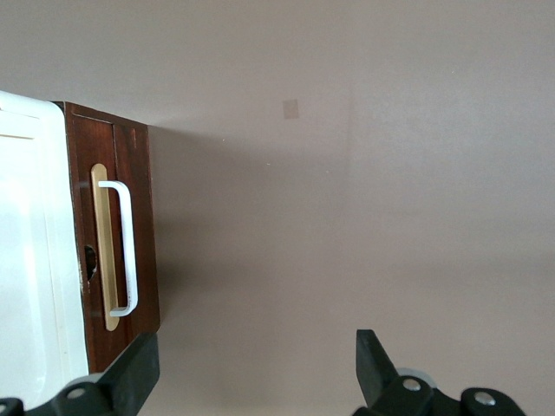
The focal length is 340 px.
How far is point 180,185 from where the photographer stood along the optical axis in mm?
548

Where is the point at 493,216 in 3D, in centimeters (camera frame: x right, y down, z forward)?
(35.2, 0.6, 55.0)

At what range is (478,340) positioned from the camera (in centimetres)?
58.6

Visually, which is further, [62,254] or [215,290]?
[215,290]

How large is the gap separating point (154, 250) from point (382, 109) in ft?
1.42

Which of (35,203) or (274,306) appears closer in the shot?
(35,203)

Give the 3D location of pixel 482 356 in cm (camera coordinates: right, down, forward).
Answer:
(35.8, 25.5, 59.1)

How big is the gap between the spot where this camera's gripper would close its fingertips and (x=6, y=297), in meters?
0.23

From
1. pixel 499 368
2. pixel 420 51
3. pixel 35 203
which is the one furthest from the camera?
pixel 499 368

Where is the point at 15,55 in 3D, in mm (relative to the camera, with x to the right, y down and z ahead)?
(-410, -244, 520)

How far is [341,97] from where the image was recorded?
1.715 ft

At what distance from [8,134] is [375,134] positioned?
45.7 centimetres

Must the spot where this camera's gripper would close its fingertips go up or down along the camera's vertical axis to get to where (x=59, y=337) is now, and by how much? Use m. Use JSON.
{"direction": "down", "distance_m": 0.071}

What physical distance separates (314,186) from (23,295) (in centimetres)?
39.5

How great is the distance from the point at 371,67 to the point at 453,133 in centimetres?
16.7

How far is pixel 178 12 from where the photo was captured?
0.51m

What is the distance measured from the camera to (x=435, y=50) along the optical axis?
51.0 cm

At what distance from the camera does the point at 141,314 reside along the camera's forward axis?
506 mm

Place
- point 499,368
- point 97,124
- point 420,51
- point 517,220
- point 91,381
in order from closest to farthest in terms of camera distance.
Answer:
point 91,381, point 97,124, point 420,51, point 517,220, point 499,368

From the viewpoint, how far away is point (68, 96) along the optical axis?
528 millimetres

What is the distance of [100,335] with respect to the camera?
0.40 meters

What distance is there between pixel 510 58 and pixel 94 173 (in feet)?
2.00

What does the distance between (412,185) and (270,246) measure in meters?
0.25

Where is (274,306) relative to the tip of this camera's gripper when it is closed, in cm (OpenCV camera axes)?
(0.3, 10.9, 41.6)

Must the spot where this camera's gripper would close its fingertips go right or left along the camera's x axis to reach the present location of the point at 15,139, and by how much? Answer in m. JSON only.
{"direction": "left", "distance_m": 0.208}

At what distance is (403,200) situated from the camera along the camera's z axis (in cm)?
54.8

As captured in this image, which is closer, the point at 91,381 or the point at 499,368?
the point at 91,381
